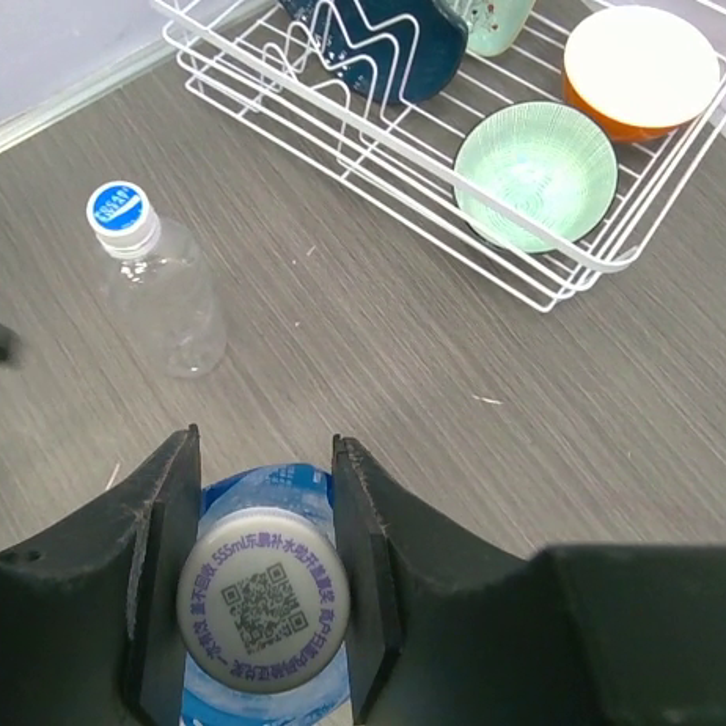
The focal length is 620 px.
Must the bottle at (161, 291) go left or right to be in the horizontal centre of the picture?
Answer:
Right
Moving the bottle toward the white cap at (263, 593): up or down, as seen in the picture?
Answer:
Down
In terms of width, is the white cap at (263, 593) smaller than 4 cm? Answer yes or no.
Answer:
Yes
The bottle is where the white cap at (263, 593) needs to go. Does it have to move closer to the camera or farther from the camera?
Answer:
Farther
